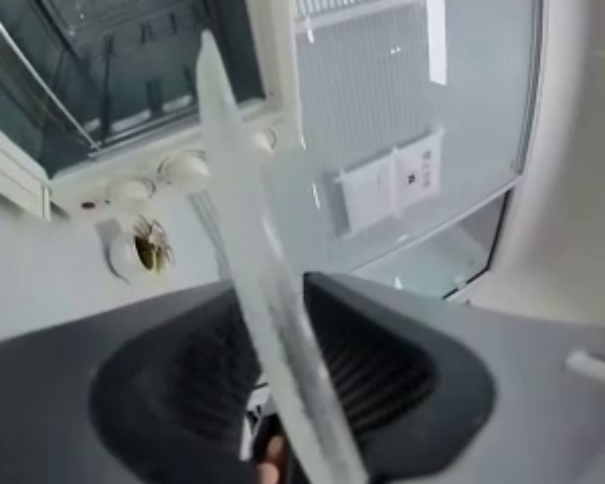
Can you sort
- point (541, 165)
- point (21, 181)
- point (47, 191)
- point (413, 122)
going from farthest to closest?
1. point (541, 165)
2. point (413, 122)
3. point (47, 191)
4. point (21, 181)

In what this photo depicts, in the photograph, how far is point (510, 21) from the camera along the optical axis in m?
0.867

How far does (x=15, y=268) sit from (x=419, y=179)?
4.138 ft

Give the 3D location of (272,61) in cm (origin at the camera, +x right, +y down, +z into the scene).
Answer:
(-2.1, -12.8, 19.1)

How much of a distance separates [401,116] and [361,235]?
53.4 centimetres

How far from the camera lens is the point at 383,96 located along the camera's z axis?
0.889 metres

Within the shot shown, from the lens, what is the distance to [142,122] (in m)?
0.227

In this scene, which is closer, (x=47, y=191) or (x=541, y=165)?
(x=47, y=191)

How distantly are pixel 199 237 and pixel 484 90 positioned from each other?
1211 mm

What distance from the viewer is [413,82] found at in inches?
35.11

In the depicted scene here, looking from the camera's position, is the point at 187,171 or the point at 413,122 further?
the point at 413,122

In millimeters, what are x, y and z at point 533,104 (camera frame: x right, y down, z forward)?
(1158, -573, 1211)

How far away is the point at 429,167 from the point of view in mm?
1180

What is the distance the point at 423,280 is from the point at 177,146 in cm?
202.9

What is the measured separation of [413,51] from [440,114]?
297 millimetres

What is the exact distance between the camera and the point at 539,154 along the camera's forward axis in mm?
1524

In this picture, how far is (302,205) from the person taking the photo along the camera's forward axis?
3.551 ft

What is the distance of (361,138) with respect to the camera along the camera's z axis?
973mm

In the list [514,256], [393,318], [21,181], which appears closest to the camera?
[393,318]

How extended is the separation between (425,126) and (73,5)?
3.670 feet

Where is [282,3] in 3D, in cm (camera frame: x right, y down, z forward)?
(-1.0, -14.2, 14.5)

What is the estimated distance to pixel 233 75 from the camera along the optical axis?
0.237 metres

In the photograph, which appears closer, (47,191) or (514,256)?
(47,191)
